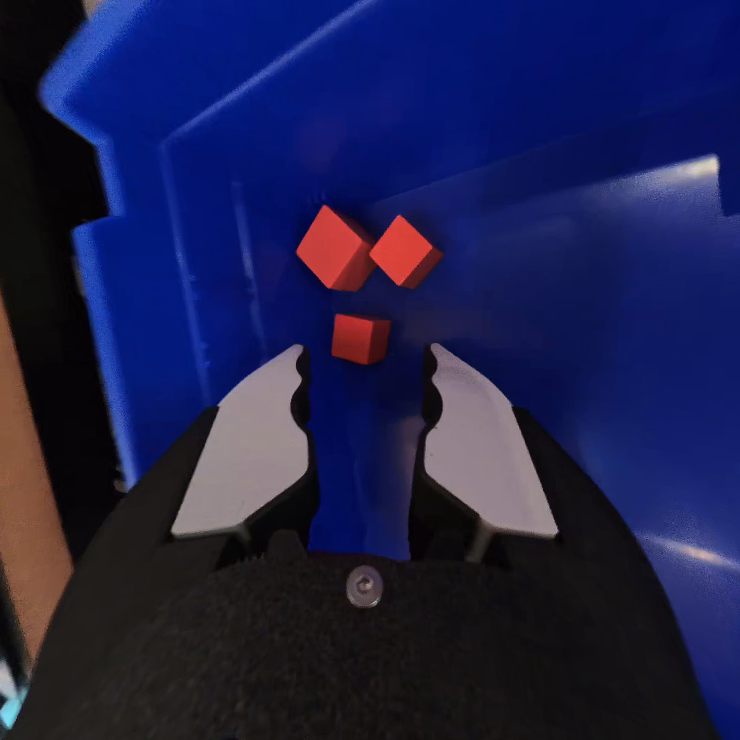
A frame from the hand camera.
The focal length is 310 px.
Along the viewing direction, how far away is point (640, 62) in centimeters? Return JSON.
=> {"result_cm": 8.3}
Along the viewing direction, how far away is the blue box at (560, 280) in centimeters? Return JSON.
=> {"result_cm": 12.0}
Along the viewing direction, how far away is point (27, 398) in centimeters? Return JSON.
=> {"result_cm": 21.6}
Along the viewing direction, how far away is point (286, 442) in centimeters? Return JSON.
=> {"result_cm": 7.9}
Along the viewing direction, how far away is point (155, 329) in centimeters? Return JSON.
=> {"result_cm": 10.0}
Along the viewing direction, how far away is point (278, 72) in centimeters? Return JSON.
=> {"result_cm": 7.9}
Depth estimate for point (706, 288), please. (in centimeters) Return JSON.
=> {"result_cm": 10.2}
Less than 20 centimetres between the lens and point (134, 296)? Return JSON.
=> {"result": true}
